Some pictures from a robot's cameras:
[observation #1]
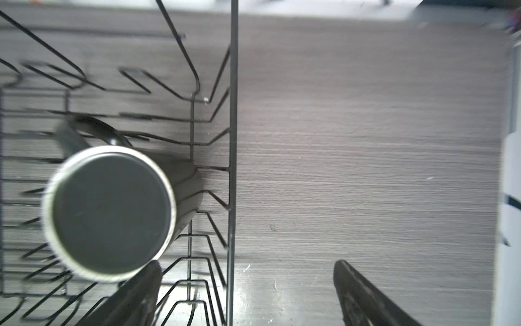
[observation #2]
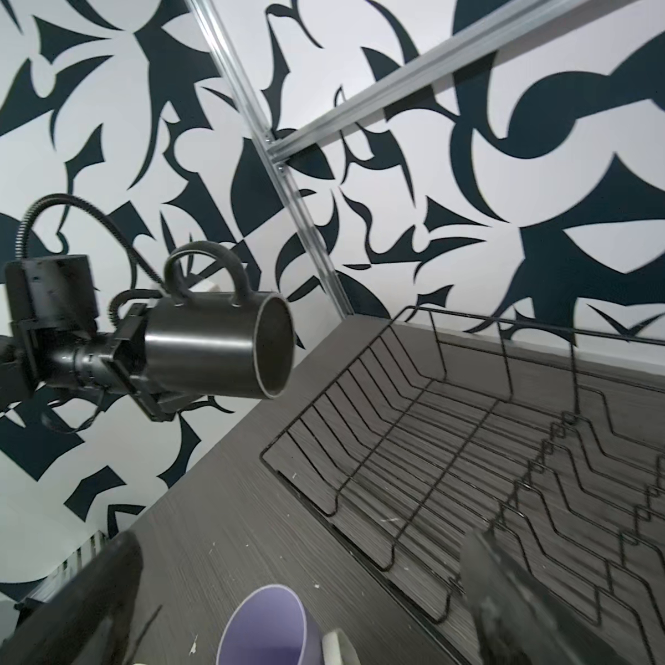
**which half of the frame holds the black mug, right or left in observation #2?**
left

